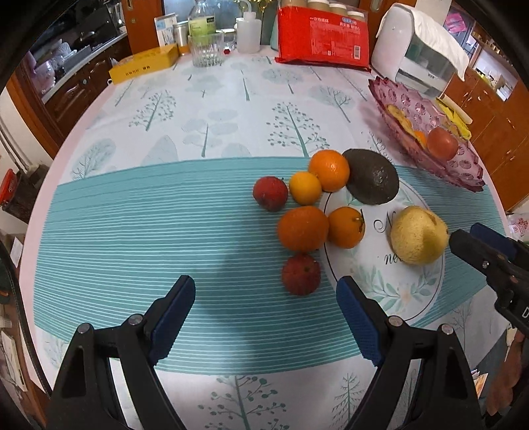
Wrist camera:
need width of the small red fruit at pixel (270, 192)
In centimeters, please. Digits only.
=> 3.3
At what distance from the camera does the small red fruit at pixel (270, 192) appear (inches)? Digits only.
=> 7.1
